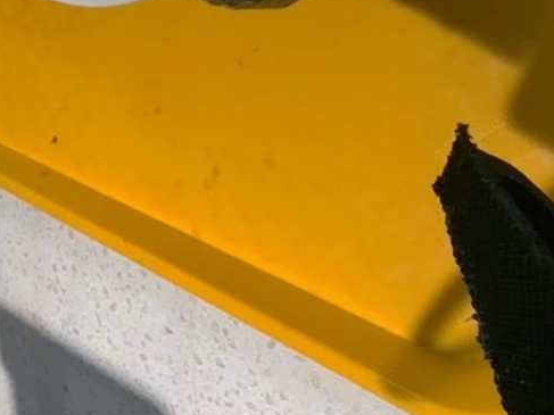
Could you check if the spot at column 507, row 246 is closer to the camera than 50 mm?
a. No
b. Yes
a
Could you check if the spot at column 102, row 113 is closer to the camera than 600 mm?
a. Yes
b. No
a
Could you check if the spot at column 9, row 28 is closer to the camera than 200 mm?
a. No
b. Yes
a
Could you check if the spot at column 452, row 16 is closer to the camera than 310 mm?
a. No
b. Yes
b
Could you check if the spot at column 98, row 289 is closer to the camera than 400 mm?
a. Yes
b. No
a
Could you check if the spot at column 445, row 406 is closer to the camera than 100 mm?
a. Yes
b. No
b
